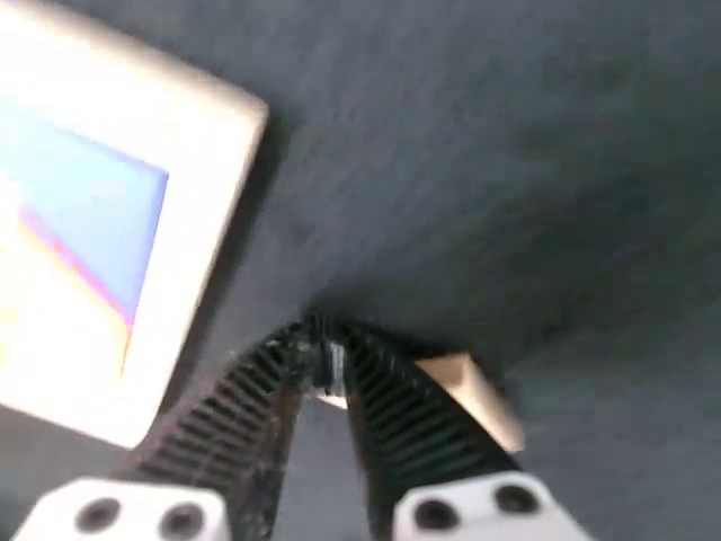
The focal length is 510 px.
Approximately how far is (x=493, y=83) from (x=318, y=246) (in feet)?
0.141

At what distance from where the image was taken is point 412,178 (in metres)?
0.082

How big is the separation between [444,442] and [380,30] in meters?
0.067

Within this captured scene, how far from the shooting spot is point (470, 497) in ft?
0.251

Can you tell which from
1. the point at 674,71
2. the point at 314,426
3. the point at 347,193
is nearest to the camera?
the point at 674,71

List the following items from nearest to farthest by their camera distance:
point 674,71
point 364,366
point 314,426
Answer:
point 674,71 → point 364,366 → point 314,426

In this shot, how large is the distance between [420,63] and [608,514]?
0.456ft

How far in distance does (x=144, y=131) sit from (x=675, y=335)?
0.098m

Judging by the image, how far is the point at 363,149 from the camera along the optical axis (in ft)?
0.264

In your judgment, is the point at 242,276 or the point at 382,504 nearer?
the point at 382,504

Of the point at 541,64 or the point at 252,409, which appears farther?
the point at 252,409

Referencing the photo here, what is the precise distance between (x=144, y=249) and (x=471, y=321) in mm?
65

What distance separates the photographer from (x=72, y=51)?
73 millimetres

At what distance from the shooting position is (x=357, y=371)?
0.350 feet

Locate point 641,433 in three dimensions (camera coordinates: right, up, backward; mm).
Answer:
(62, -37, -116)

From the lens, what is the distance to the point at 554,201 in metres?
0.080

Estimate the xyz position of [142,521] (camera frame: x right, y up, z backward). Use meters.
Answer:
(-0.032, -0.035, -0.072)

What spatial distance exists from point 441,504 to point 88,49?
0.084 m

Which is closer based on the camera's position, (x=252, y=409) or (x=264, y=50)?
(x=264, y=50)

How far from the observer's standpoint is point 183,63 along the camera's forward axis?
77 millimetres

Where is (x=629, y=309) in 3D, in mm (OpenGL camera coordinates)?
(46, -7, -92)

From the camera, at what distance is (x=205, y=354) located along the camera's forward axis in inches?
5.06

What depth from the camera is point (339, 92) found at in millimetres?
75
